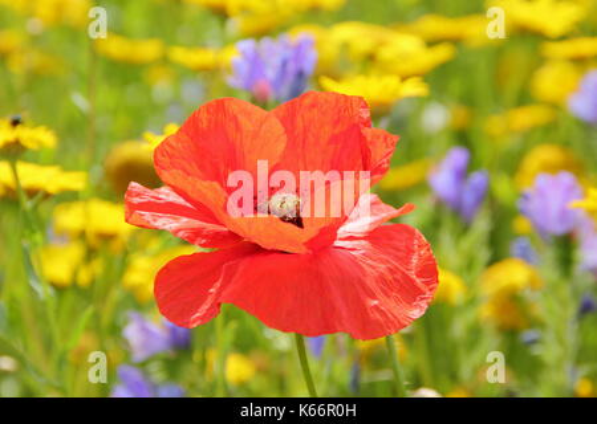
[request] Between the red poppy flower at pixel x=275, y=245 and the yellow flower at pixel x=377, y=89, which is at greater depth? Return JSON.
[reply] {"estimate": "yellow flower"}
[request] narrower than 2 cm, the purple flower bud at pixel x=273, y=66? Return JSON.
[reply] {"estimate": false}
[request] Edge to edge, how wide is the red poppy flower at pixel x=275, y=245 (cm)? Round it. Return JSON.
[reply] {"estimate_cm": 8}
